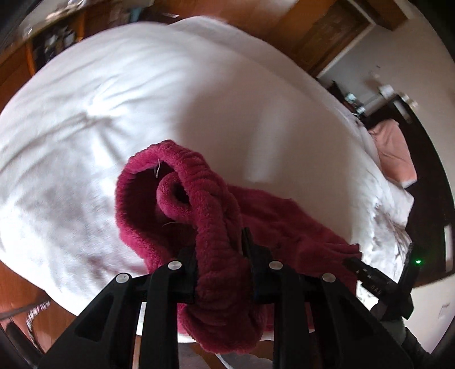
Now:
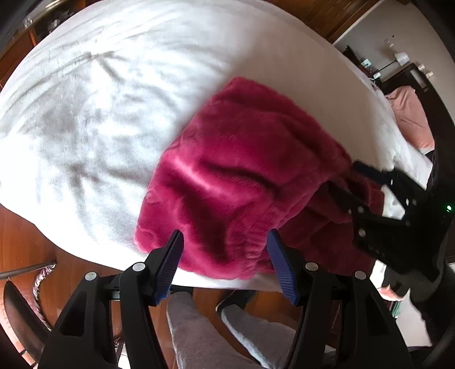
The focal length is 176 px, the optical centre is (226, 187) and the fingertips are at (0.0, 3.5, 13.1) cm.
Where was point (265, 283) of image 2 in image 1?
[263, 334]
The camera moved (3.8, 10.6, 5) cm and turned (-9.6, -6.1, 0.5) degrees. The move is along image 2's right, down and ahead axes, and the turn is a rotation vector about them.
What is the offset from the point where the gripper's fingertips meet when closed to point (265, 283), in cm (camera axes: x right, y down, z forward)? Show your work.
In image 1: (263, 334)
Lens distortion: too large to triangulate
Estimated depth: about 25.5 cm
Right of the camera: about 6.4 cm
Down from the camera: about 16.0 cm
Offset = (right, down, depth) - fingertips = (6.4, 16.0, 25.5) - (0.0, 3.5, 13.1) = (6.4, 12.5, 12.4) cm
Would the fingertips close on that exact spot? no
